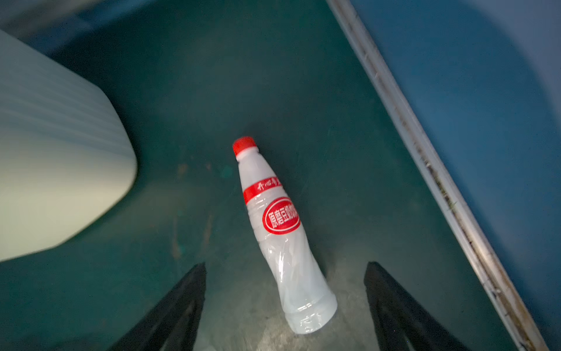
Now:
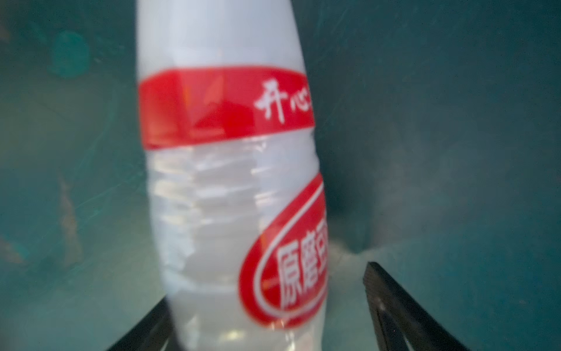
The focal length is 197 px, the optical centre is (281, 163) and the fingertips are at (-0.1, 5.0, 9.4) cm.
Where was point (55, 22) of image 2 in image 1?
[224, 163]
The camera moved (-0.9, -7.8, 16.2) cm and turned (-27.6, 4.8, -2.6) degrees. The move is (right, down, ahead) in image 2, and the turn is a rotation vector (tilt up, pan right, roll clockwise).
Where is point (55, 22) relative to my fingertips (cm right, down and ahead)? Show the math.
Match in image 1: (224, 163)
Lens distortion: small
Without the rotation = (224, 163) rotated by (27.6, -4.8, 2.6) degrees = (199, 55)
Shift in x = 199 - 55 = 144 px
Pixels from centre = 199 - 281 = -82 px
Depth = (focal length × move right - pixels from centre × move ahead) / shift = (197 × (-0.9) - (-82) × 16.2) / 144 = (-177.3 - (-1328.4)) / 144 = 1151.1 / 144 = 8.0 cm
Right of the camera ≈ -9.2 cm
Down from the camera ≈ -5.4 cm
From the fingertips = (right, down, depth) - fingertips = (-9.2, -5.4, 8.0) - (-0.1, 5.0, 9.4) = (-9.1, -10.4, -1.4) cm
Would the fingertips close on that exact spot? no
